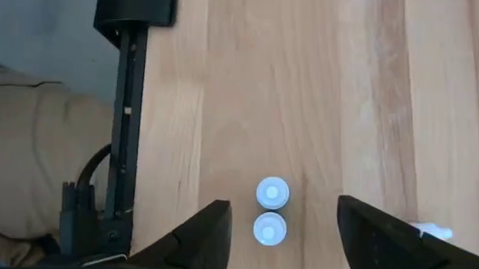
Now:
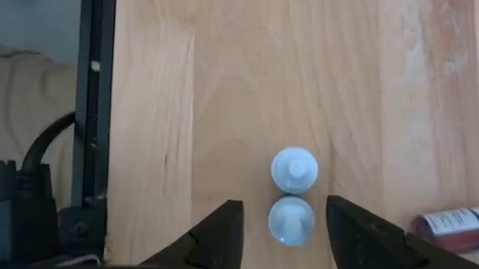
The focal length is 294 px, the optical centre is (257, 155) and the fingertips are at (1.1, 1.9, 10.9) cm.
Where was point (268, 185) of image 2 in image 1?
[254, 203]
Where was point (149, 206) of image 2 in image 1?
[165, 219]
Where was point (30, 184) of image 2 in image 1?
[82, 199]
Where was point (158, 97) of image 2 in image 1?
[174, 135]
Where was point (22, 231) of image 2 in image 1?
[78, 234]
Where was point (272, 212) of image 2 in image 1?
[256, 222]
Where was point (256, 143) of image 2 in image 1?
[247, 173]
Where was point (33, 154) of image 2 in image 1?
[84, 177]
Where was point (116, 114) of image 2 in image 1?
[142, 147]
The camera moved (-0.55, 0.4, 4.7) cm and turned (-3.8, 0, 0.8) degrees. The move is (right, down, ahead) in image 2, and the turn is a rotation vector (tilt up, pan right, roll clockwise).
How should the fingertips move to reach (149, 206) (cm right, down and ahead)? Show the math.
Same point in image 1: (165, 219)
Lens distortion: small
With the camera's turn undone = (165, 219) rotated by (3.8, 0, -0.8) degrees = (167, 200)
Disparity in x = 167 - 149 = 18 px
Pixels from centre = 167 - 257 = -90 px
Depth = (focal length * move right - pixels from centre * move ahead) / disparity = (294 * (-0.55) - (-90) * 4.7) / 18 = (-161.7 - (-423)) / 18 = 261.3 / 18 = 14.5 cm
Right of the camera = (x - centre x) * depth / focal length = (149 - 257) * 14.5 / 294 = -5.3 cm
Down from the camera = (y - centre y) * depth / focal length = (206 - 155) * 14.5 / 294 = 2.5 cm
Offset = (right, down, depth) - fingertips = (-5.3, 2.5, 14.5) - (1.1, 1.9, 10.9) = (-6.4, 0.6, 3.6) cm
Between the fingers? no
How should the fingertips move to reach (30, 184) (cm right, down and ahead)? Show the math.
Same point in image 1: (82, 199)
Lens distortion: small
With the camera's turn undone = (82, 199) rotated by (3.8, 0, -0.8) degrees = (84, 182)
Disparity in x = 84 - 30 = 54 px
Pixels from centre = 84 - 257 = -173 px
Depth = (focal length * move right - pixels from centre * move ahead) / disparity = (294 * (-0.55) - (-173) * 4.7) / 54 = (-161.7 - (-813.1)) / 54 = 651.4 / 54 = 12.1 cm
Right of the camera ~ -9.5 cm
Down from the camera ~ 1.2 cm
Offset = (right, down, depth) - fingertips = (-9.5, 1.2, 12.1) - (1.1, 1.9, 10.9) = (-10.6, -0.7, 1.2) cm
Between the fingers? no
